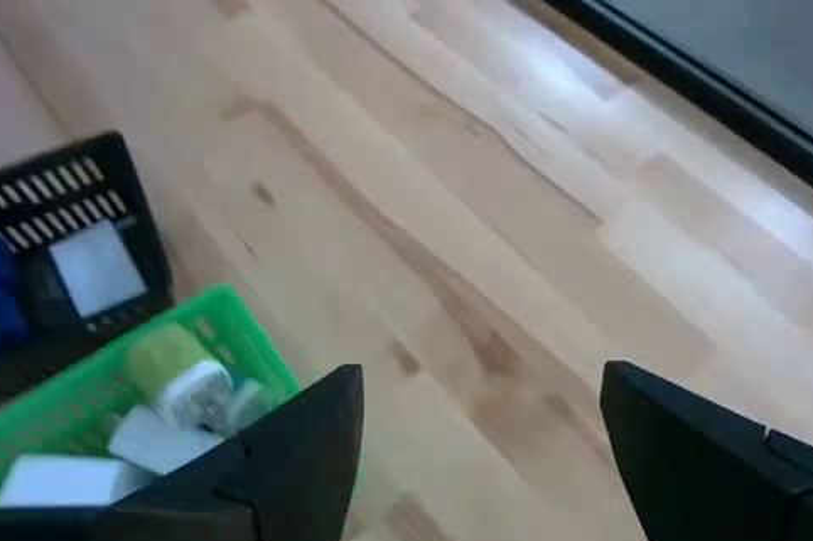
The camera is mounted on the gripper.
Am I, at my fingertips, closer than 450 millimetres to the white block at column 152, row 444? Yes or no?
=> yes
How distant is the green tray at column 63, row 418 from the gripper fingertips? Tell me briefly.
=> Estimated at 217 millimetres.
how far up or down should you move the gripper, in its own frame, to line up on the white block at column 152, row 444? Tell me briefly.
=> Go 83 millimetres down.
